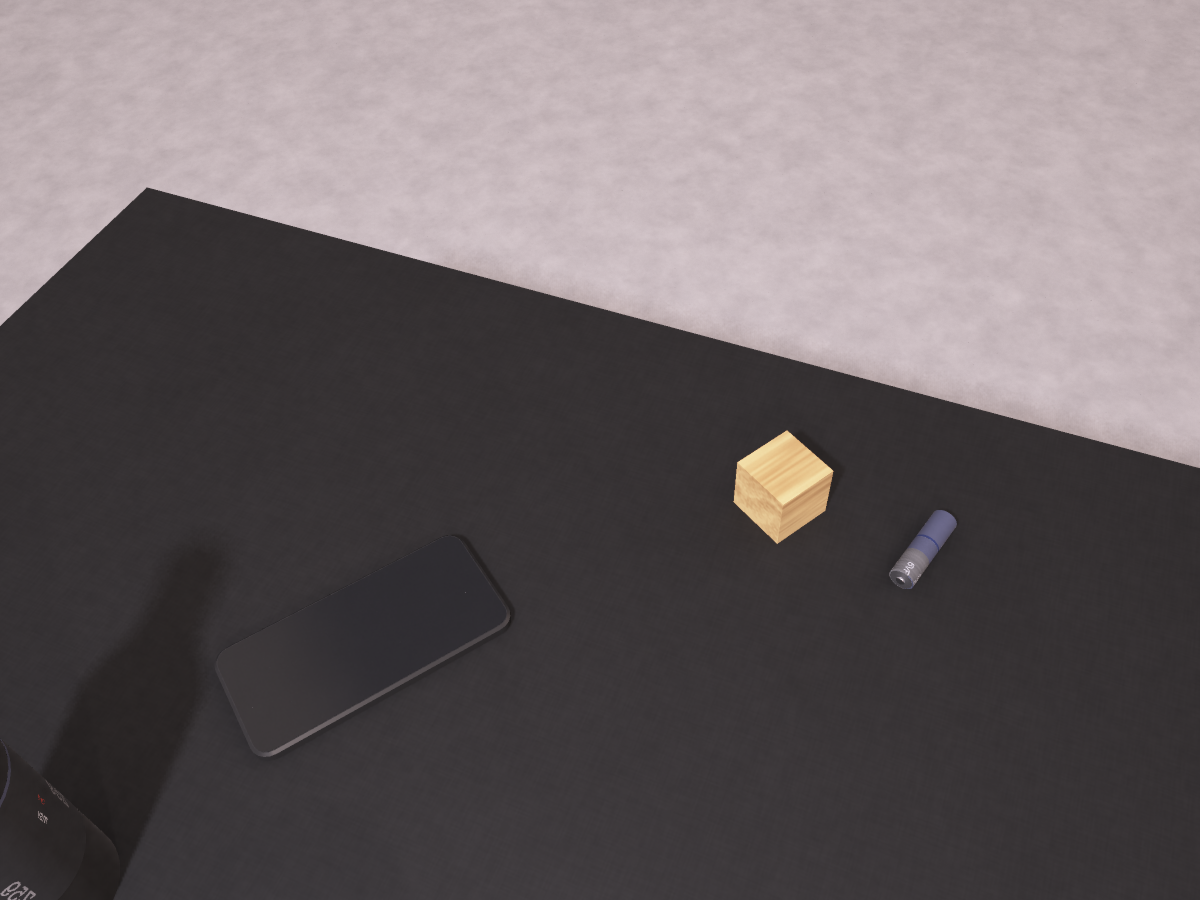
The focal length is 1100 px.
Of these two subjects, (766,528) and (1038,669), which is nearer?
(1038,669)

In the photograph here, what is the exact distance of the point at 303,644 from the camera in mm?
577

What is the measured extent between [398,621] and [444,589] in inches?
1.18

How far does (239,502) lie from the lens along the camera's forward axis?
2.127 feet

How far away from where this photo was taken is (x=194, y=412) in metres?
0.69

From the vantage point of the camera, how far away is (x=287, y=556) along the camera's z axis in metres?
0.62

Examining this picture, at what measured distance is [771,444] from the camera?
2.010 ft

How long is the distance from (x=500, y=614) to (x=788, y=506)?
16.5 centimetres

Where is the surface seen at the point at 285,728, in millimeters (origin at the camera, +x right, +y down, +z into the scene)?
(-157, 139, 547)

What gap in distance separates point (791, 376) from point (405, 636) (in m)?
0.29

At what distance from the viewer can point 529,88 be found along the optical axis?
2542 mm

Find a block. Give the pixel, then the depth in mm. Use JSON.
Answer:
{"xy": [782, 486], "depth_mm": 594}

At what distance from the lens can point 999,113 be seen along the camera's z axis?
241.0 cm

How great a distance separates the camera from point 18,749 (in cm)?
55.5

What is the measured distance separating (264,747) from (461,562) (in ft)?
0.46

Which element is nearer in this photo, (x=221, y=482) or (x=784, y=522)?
(x=784, y=522)

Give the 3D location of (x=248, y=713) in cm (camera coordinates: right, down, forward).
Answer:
(-17.7, 13.3, 55.3)
